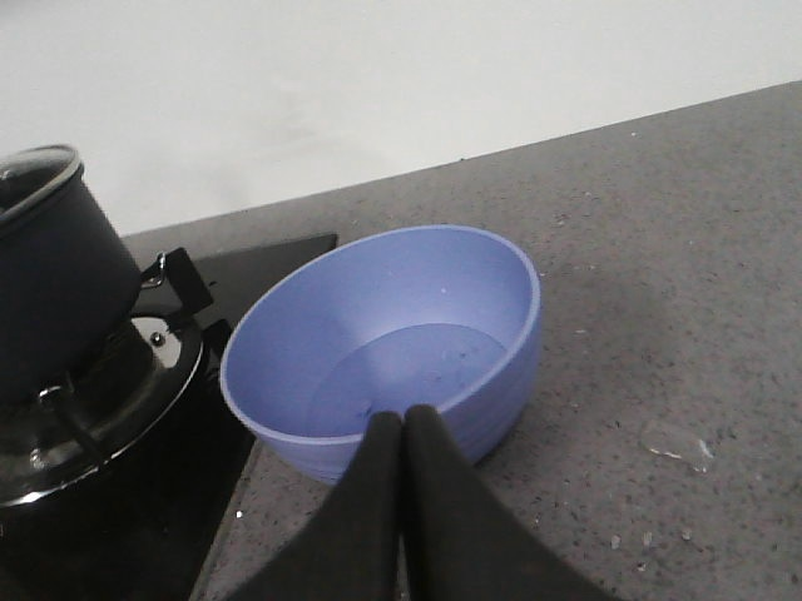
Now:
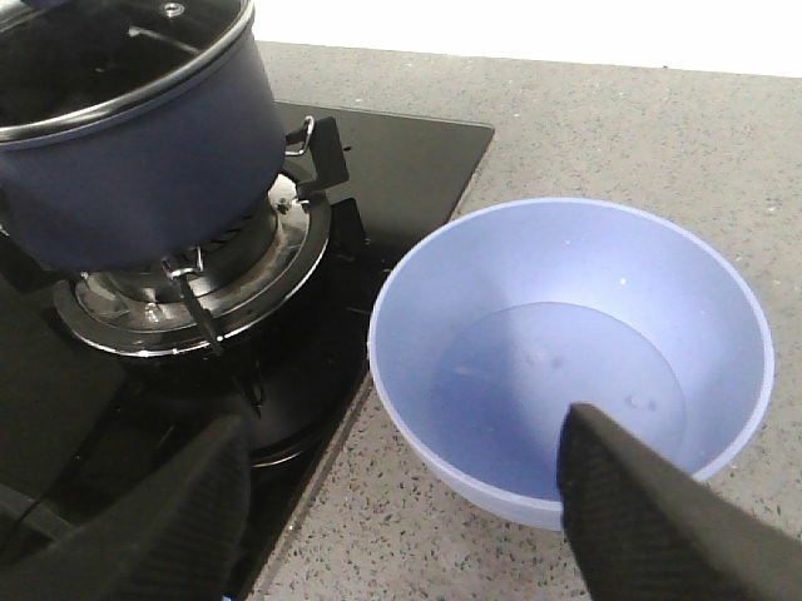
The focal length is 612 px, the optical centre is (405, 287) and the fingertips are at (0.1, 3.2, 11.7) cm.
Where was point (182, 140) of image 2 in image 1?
[26, 271]
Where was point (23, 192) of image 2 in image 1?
out of view
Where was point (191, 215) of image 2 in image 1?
[50, 339]
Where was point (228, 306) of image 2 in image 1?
[111, 429]
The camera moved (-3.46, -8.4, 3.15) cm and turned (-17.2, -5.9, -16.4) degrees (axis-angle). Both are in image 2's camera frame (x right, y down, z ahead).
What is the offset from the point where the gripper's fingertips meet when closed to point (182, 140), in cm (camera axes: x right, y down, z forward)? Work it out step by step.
Match in image 1: (26, 271)
Lens distortion: small
Corrected for the turn = (26, 271) rotated by (17.2, 5.9, 16.4) degrees = (128, -15)
Shift in y = -15 - 140 = -155 px
Pixels from centre = -15 - 287 = -302 px
Depth = (focal length * move down - pixels from centre * move ahead) / shift = (612 * (-8.4) - (-302) * 3.15) / (-155) = (-5140.8 - (-951.3)) / (-155) = -4189.5 / (-155) = 27.0 cm
Right of the camera = (x - centre x) * depth / focal length = (182 - 405) * 27.0 / 612 = -9.8 cm
Down from the camera = (y - centre y) * depth / focal length = (140 - 287) * 27.0 / 612 = -6.5 cm
From the fingertips = (right, down, depth) - fingertips = (-9.8, -6.5, 27.0) - (0.1, 3.2, 11.7) = (-9.9, -9.7, 15.3) cm
Between the fingers? no
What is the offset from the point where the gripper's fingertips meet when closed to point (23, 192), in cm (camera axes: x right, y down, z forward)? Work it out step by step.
Match in image 1: out of view, so can't triangulate
Depth ≈ 26.4 cm
Right of the camera ≈ -16.3 cm
Down from the camera ≈ -4.1 cm
From the fingertips = (right, down, depth) - fingertips = (-16.3, -4.1, 26.4) - (0.1, 3.2, 11.7) = (-16.4, -7.3, 14.7) cm
Between the fingers? no
